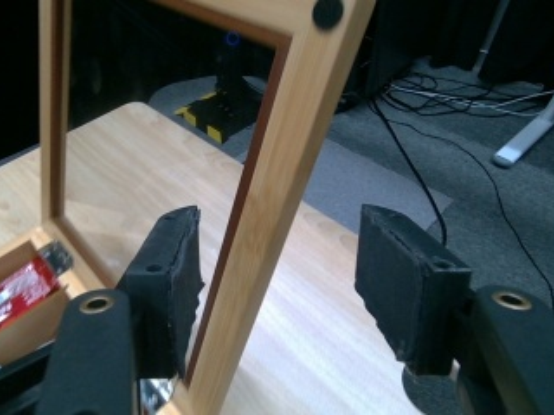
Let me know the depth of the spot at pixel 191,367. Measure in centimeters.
20.6 cm, roughly.
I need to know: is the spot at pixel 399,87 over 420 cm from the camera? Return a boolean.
false
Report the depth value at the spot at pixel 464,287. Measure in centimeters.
I'd estimate 7.3 cm.
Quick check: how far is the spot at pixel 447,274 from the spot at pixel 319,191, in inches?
Roughly 51.0 in.
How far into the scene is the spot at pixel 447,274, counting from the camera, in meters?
Estimated at 0.072 m.
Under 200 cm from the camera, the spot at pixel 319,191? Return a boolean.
true
